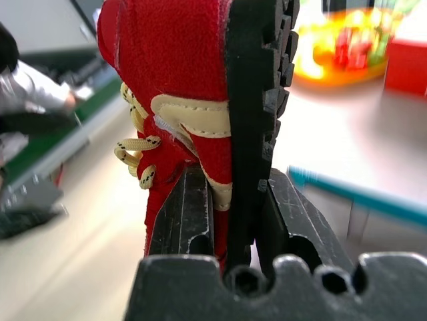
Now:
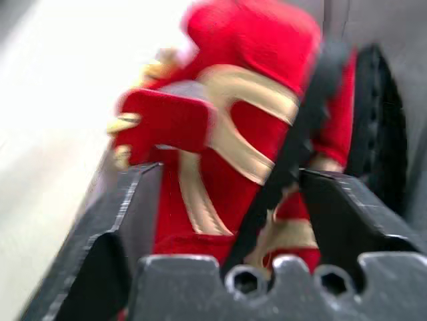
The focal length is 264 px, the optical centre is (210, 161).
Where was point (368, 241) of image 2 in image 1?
on the gripper
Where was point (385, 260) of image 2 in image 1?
on the gripper
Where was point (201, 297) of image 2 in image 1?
on the gripper
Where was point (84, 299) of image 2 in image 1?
on the gripper
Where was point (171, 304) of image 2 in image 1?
on the gripper
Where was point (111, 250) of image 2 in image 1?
on the gripper
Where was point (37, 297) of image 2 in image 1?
on the gripper
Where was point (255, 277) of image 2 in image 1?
on the gripper
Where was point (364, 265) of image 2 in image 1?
on the gripper
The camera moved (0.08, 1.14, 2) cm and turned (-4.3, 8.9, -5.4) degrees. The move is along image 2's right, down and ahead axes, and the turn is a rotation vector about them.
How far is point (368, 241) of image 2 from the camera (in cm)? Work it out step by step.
In image 1: it moves with the camera, so can't triangulate
Depth ≈ 6.2 cm
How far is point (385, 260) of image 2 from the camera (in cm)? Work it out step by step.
In image 1: it moves with the camera, so can't triangulate
Depth ≈ 5.5 cm
